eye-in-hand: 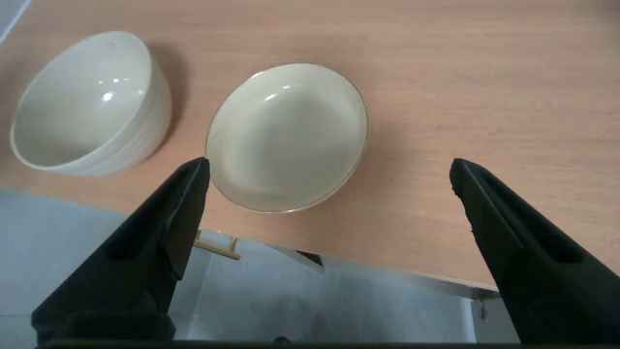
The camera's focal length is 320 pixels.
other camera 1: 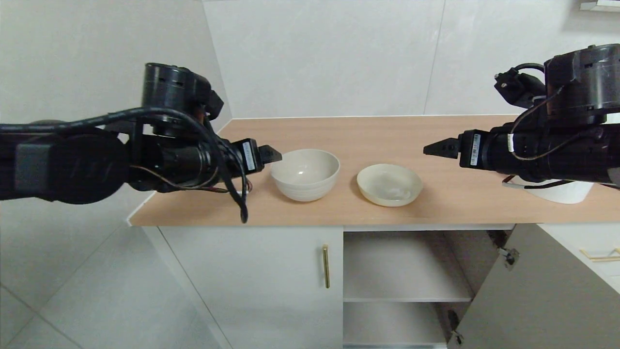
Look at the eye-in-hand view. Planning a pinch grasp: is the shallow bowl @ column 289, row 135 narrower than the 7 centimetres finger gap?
no
